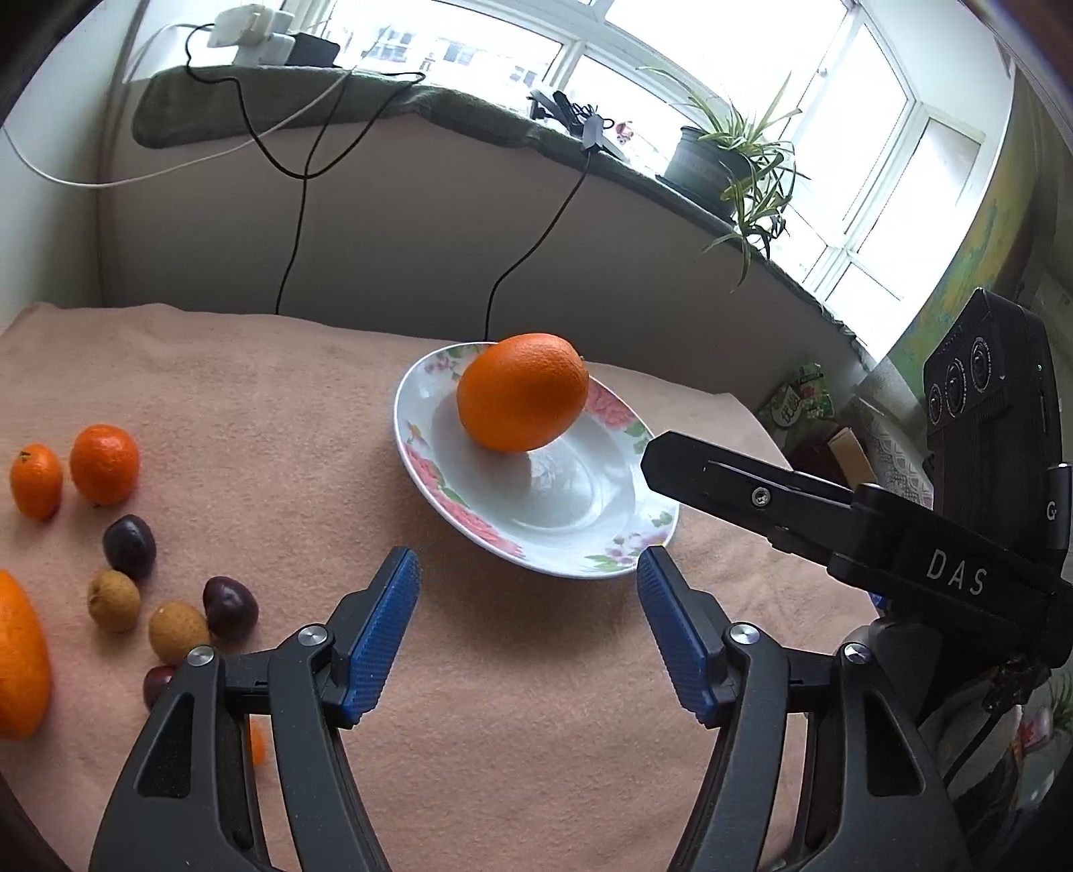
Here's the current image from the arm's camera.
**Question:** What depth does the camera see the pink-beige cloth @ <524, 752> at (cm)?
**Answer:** Estimated at 13.3cm.

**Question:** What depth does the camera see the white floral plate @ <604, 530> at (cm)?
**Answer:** Estimated at 22.4cm.

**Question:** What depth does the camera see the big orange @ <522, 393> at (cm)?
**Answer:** Estimated at 20.8cm.

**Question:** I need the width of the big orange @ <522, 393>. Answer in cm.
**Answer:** 7.5cm, roughly.

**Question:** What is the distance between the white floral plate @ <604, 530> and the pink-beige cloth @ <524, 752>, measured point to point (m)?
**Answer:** They're about 0.127m apart.

